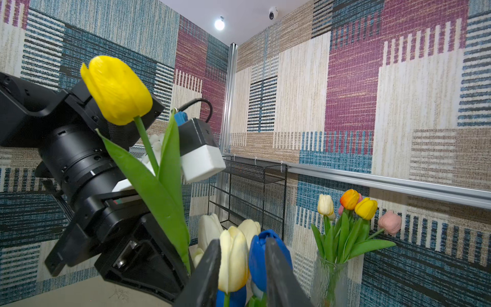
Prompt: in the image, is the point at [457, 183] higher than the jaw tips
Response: Yep

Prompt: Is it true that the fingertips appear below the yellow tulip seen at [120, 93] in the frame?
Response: Yep

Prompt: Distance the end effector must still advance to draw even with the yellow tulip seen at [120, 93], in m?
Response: 0.069 m

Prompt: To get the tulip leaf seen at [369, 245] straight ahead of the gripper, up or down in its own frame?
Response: Down

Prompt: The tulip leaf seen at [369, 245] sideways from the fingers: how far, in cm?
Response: Right: 27.3 cm

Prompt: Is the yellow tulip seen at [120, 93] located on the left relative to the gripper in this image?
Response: Yep

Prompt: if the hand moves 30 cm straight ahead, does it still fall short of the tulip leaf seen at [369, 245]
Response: Nope

